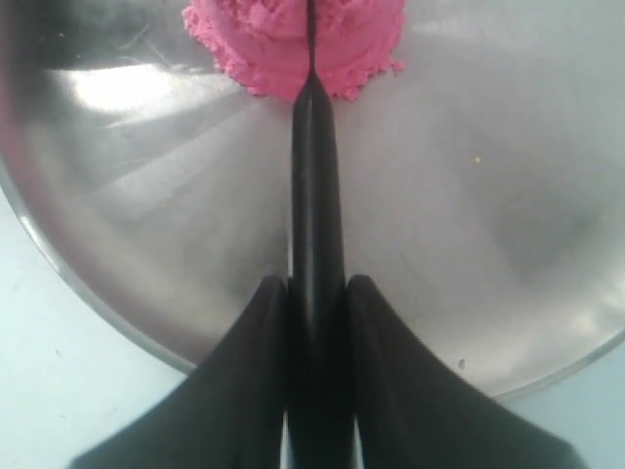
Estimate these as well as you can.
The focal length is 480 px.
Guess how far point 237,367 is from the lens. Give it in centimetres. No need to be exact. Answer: It's 8 cm away.
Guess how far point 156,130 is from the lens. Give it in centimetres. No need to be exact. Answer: It's 17 cm away.
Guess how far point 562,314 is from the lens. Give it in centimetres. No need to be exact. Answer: It's 17 cm away.
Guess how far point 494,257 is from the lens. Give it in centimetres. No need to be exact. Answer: It's 17 cm away.
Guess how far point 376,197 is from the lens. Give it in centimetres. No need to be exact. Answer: It's 17 cm away.
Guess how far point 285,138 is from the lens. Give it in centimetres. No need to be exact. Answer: It's 17 cm away.
